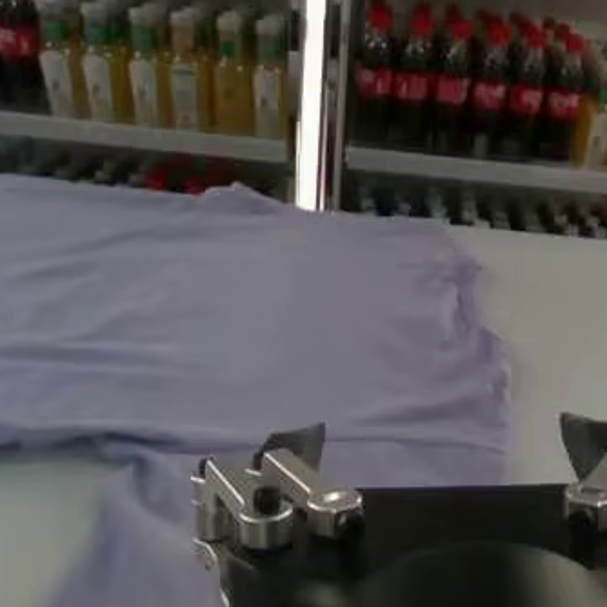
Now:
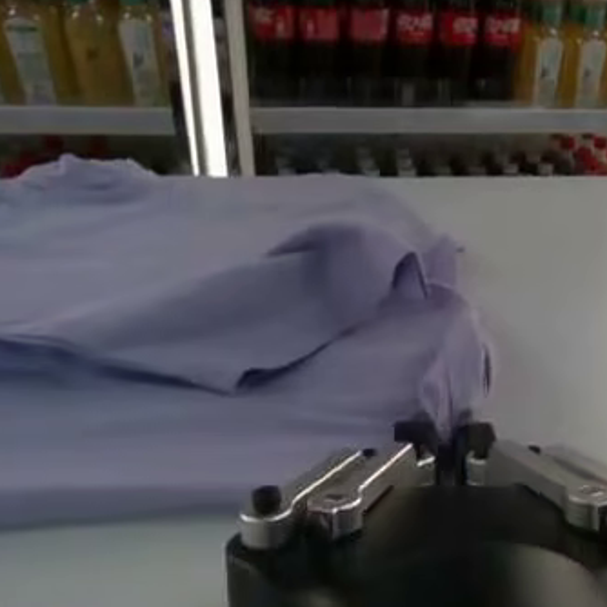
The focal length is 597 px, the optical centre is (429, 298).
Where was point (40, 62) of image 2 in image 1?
[191, 98]
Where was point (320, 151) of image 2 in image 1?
[397, 184]
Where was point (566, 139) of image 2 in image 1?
out of view
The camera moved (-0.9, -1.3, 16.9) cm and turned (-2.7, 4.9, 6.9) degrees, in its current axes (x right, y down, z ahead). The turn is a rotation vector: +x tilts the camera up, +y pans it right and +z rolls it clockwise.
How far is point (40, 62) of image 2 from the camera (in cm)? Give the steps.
In image 1: (191, 98)
Lens distortion: small
Without the rotation = (191, 98) rotated by (2.7, -4.9, -6.9) degrees = (99, 92)
Shift in x = 99 - 40 = 59 px
Pixels from centre = 99 - 429 = -330 px
Depth = (focal length * move right - pixels from centre * move ahead) / shift = (597 * (-0.9) - (-330) * 16.9) / 59 = (-537.3 - (-5577)) / 59 = 5039.7 / 59 = 85.4 cm
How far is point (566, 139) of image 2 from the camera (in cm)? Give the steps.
In image 1: out of view, so can't triangulate
Depth by eye ~ 126.4 cm
